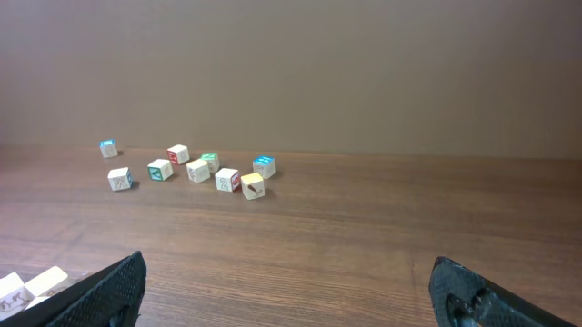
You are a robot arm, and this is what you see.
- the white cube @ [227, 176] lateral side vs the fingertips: left
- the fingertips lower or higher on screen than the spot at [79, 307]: higher
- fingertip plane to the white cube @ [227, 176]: 36.7 cm
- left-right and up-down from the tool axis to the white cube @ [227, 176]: left 10.3 cm, then down 15.5 cm
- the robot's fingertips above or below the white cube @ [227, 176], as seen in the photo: below
